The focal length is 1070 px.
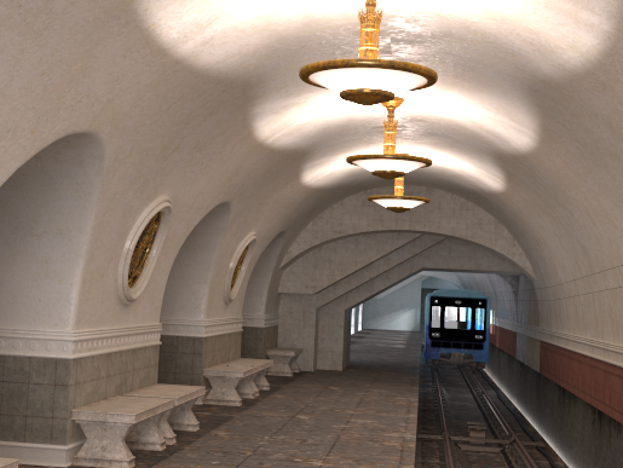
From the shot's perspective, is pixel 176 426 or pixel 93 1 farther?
pixel 176 426

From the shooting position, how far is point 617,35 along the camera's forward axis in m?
7.26

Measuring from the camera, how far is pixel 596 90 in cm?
875

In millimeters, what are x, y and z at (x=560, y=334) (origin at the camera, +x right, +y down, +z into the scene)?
(4345, 1746, 19010)

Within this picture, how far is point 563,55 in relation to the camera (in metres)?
8.47

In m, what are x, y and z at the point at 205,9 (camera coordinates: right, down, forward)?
(-0.78, -1.65, 7.78)

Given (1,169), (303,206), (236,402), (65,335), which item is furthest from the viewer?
(303,206)

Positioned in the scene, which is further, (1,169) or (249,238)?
(249,238)

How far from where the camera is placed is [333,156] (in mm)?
16485

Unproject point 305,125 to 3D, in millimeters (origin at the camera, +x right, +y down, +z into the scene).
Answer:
(-77, -1358, 13329)

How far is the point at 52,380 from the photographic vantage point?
9792 mm

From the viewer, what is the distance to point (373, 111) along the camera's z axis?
13.5m

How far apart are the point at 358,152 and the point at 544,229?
319 cm

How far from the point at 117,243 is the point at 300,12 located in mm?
3312

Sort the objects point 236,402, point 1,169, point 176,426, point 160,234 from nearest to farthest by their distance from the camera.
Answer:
point 1,169 < point 160,234 < point 176,426 < point 236,402

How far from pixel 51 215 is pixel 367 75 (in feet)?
11.9

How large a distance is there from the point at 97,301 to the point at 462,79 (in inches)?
169

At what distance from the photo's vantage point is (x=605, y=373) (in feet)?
47.5

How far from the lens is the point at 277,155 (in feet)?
46.9

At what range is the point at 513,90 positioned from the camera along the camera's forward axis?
10.5m

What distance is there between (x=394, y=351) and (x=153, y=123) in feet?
86.3

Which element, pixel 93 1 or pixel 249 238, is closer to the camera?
pixel 93 1

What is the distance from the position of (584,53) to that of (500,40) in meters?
1.02
